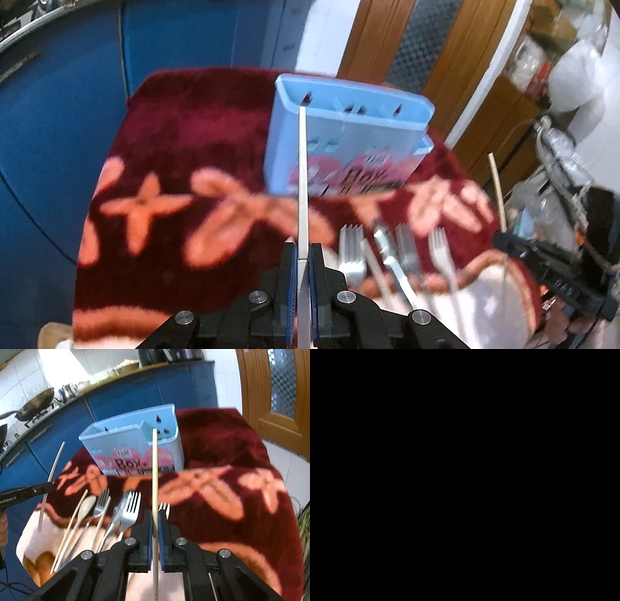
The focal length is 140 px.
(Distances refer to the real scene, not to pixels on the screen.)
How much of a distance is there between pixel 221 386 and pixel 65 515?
62.12 inches

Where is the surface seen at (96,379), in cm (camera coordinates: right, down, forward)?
(-50.0, -82.0, 94.7)

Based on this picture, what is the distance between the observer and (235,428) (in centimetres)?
29.6

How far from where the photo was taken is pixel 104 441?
0.24 meters

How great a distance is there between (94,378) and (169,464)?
1187 mm

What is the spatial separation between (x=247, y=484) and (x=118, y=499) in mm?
213

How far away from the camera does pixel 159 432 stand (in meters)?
0.27

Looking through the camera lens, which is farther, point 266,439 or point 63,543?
point 266,439

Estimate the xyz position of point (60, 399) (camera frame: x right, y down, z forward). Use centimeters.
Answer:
(-72.3, -58.4, 80.7)

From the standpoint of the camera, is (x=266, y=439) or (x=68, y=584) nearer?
(x=68, y=584)

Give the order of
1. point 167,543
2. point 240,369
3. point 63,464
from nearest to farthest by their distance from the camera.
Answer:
1. point 167,543
2. point 63,464
3. point 240,369

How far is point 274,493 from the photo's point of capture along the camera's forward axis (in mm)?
157

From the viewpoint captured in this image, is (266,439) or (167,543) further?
(266,439)

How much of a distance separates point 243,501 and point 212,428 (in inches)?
8.84

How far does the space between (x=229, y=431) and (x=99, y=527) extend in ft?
1.10

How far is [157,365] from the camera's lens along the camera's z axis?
71.1cm

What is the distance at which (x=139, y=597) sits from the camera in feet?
0.38

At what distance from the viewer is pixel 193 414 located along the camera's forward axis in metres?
0.42

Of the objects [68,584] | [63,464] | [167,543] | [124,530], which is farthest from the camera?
[63,464]

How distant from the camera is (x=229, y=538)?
141 mm

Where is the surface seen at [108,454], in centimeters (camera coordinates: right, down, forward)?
(-8.8, -3.9, 25.8)

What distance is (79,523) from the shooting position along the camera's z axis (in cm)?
21.9

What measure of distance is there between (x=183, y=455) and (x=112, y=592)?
284mm
